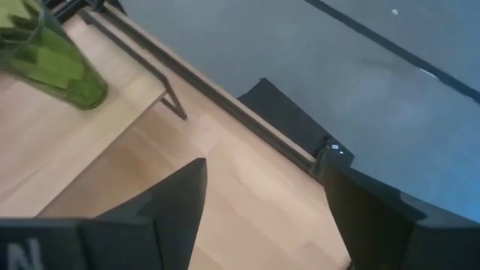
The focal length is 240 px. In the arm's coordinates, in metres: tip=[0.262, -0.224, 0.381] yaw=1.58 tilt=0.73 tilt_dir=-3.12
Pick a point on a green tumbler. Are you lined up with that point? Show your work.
Green tumbler: at (48, 55)
Spot straight below the gripper: (246, 217)
Error right in the picture: about -0.223 m
Error up in the picture: about 0.154 m
Picture right, in the arm's axes = (cos(yaw), sin(yaw)) = (cos(1.58), sin(1.58)) = (-0.009, 1.000)
Picture up, in the arm's axes = (-sin(yaw), cos(yaw)) = (-1.000, -0.009)
Move = error right * picture right + error up * picture up = -0.223 * (-0.009, 1.000) + 0.154 * (-1.000, -0.009) = (-0.152, -0.224) m
Target = tip + move = (0.262, -0.224) + (-0.152, -0.224) = (0.110, -0.448) m
Length of the move = sqrt((-0.152)^2 + (-0.224)^2) = 0.271 m
Lined up (within 0.02 m)? 0.271 >= 0.02, so no
